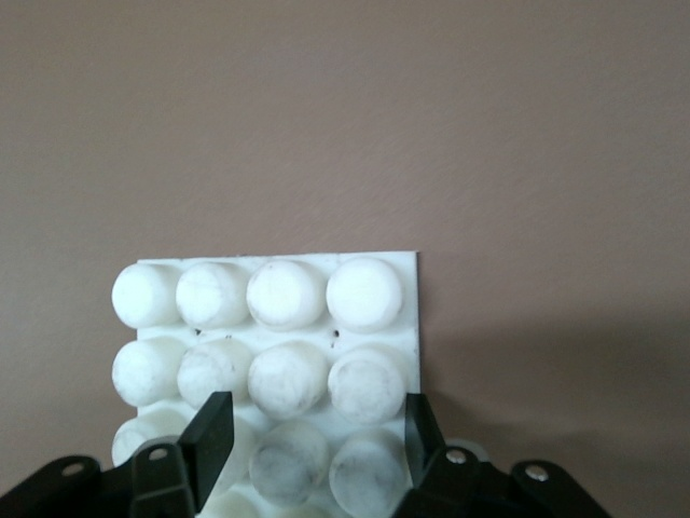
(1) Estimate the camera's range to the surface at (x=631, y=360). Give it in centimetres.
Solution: 14.1
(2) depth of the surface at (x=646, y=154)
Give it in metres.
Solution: 0.142
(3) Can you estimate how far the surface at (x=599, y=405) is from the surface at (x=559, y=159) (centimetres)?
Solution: 8.8
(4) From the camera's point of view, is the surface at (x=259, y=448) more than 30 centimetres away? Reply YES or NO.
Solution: NO
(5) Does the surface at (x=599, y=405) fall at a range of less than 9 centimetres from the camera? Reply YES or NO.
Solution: NO
